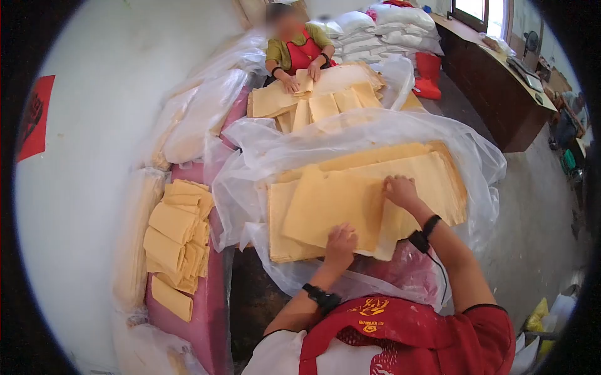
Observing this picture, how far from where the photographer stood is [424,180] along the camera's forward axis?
0.578 meters

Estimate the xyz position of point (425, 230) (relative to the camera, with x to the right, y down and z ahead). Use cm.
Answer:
(31.0, 10.5, 42.3)

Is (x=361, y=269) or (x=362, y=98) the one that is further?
(x=362, y=98)

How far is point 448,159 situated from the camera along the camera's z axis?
0.588 meters

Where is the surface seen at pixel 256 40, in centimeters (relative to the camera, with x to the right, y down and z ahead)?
(-45.1, -135.4, 128.9)

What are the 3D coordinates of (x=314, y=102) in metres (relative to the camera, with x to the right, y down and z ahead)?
(0.039, -0.428, 0.859)

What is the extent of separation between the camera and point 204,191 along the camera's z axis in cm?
70.8

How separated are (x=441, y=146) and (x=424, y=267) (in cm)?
46.9

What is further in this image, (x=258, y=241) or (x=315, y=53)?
(x=315, y=53)

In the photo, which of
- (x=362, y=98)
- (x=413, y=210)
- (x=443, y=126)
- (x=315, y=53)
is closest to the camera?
(x=413, y=210)

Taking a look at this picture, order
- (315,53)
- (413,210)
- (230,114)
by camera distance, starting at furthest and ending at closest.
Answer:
1. (315,53)
2. (230,114)
3. (413,210)

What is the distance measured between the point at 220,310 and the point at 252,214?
0.408 m

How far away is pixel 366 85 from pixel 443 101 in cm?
144.1

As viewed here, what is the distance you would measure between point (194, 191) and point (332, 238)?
593 millimetres

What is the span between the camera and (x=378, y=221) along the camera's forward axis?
0.555 meters

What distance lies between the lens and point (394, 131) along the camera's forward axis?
0.683 metres

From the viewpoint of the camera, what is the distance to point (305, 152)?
721mm

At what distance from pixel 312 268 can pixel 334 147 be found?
0.442 metres

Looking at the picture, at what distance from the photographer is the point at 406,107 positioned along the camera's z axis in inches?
31.21

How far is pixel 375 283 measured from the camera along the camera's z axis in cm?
42.0

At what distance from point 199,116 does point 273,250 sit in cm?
85.8

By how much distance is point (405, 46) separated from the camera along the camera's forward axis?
143.6 centimetres
